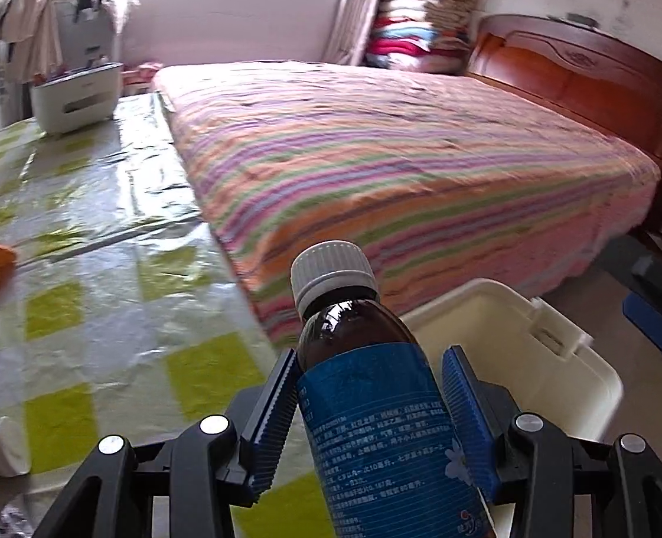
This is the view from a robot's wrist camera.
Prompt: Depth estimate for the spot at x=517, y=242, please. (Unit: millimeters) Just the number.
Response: 619

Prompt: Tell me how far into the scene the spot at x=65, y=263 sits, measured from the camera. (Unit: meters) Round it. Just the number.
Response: 0.27

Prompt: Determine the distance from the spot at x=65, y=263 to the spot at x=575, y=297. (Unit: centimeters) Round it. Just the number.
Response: 142

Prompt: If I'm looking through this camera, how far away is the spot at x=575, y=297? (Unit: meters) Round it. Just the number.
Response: 1.11

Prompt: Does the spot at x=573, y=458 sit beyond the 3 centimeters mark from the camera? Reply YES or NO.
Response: YES

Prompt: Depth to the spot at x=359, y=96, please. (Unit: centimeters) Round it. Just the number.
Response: 91

